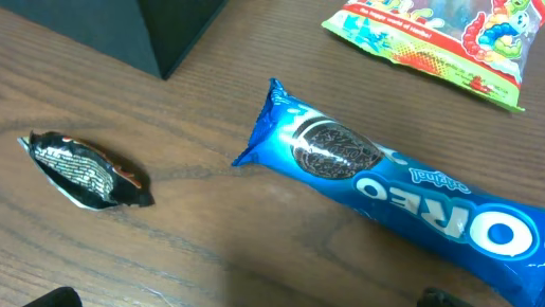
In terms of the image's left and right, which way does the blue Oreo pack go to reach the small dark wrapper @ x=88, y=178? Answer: Left
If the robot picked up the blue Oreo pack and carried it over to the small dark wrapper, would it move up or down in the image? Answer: Up
